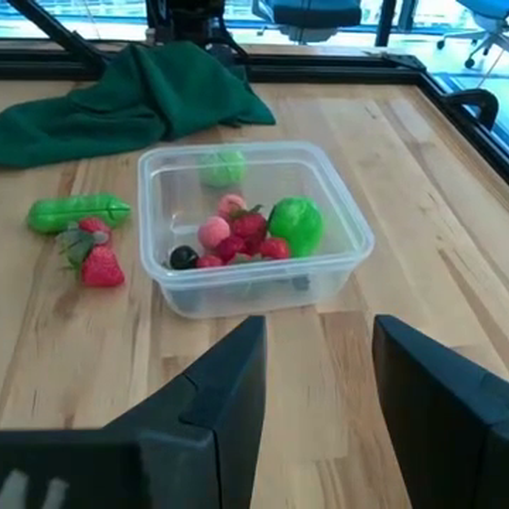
Prompt: Which way, left or right, should a helper shove the dark round berry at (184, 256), as seen by the camera, so the gap between it and the gripper grows?
(A) right (B) left
Response: B

Prompt: To bring the dark round berry and the gripper together by moving only the gripper, which way should it go in the camera view: right or left?
(A) right (B) left
Response: B

